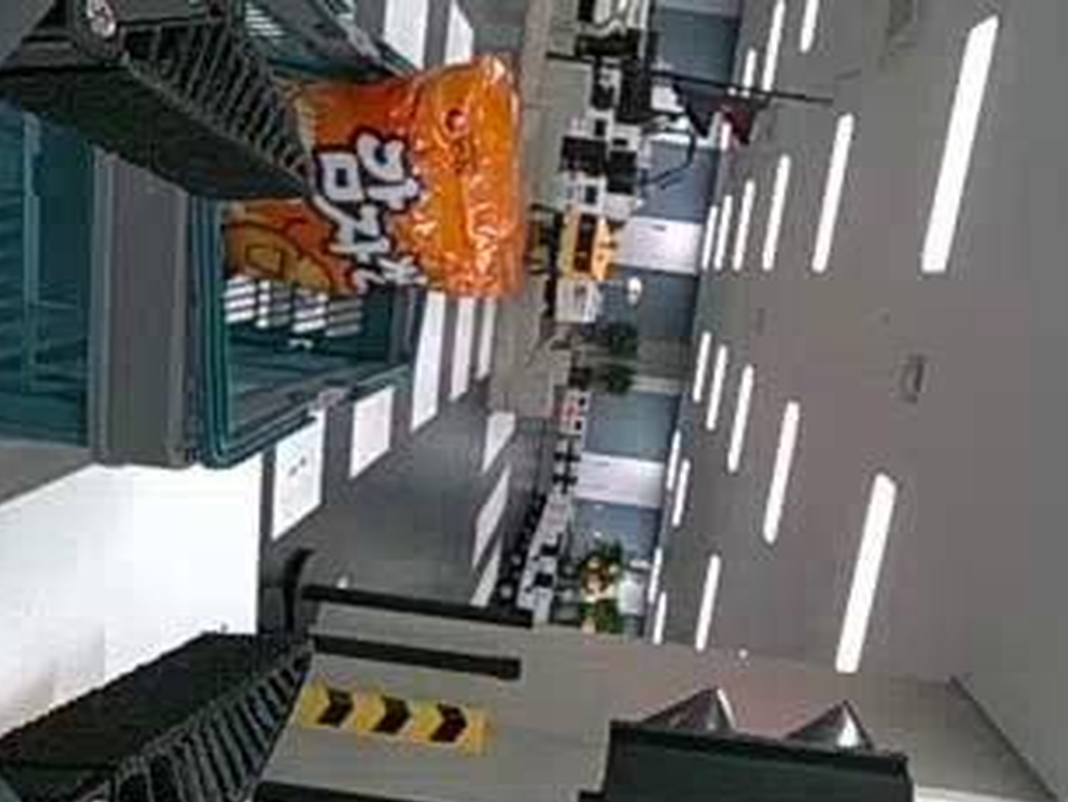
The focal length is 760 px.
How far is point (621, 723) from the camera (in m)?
1.806
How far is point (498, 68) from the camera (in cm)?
42.3
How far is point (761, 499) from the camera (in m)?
7.120
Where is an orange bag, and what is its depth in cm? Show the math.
Location: (411, 215)
Edges: (372, 85), (372, 281)
Span in the image = 281 - 85 = 196 px
Actual span ≈ 12.3 cm
Depth = focal length × actual span / span in the image = 760 × 12.3 / 196 = 47.7 cm
